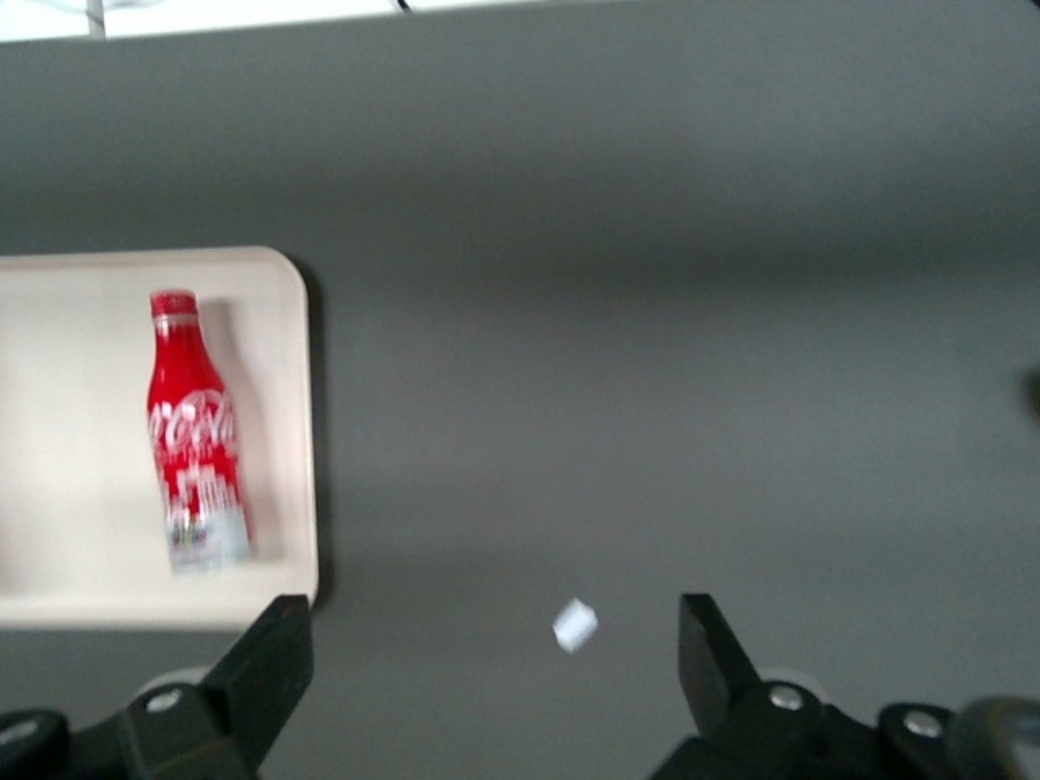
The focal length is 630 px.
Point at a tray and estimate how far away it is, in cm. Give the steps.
Location: (65, 407)
Edges: (160, 252), (160, 628)
Apparent size = 628 − 252 = 376 px
Physical size ≈ 27.7 cm
Depth = focal length × physical size / apparent size = 630 × 27.7 / 376 = 46.4 cm
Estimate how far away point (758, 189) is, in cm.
42.7
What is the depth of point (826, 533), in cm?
42.9
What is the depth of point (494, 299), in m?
0.439
